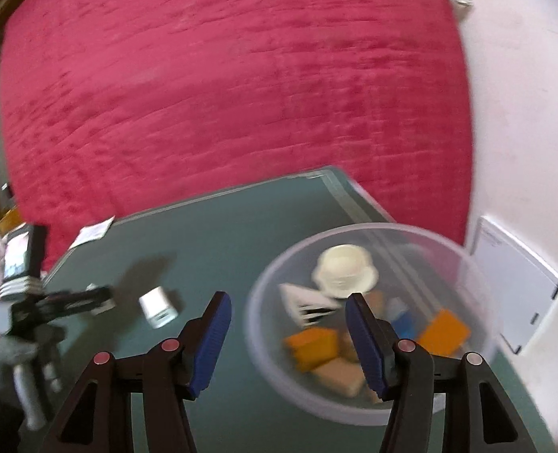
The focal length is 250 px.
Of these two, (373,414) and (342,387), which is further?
(342,387)

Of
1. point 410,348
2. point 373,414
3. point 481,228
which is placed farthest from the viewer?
point 481,228

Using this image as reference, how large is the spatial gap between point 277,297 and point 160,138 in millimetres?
534

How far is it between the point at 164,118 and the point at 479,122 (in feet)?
3.029

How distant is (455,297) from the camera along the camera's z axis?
0.194 m

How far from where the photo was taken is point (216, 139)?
572 millimetres

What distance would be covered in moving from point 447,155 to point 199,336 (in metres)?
0.784

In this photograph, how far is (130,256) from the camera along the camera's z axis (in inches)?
16.14

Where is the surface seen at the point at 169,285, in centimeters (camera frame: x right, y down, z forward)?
(-15.2, 8.0, 31.0)

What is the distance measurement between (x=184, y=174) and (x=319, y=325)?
0.534 meters

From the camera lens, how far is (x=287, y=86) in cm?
52.1

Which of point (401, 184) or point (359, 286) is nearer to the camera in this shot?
point (359, 286)

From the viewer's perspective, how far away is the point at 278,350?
0.601ft

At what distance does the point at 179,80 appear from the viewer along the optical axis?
0.495 m

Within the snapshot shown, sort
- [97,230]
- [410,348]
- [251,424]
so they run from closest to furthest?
[410,348] → [251,424] → [97,230]

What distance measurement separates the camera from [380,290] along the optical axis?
0.233 m

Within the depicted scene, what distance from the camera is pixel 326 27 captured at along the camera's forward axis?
1.488 feet

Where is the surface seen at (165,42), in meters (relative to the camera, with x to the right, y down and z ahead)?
(-0.291, -0.465, 0.446)

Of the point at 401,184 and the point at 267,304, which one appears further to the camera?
the point at 401,184

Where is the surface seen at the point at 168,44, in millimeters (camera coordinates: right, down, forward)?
(-282, -458, 449)

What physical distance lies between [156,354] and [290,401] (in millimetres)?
134

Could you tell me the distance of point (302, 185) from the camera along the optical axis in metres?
0.513

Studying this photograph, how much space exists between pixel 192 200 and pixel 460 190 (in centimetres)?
81.5
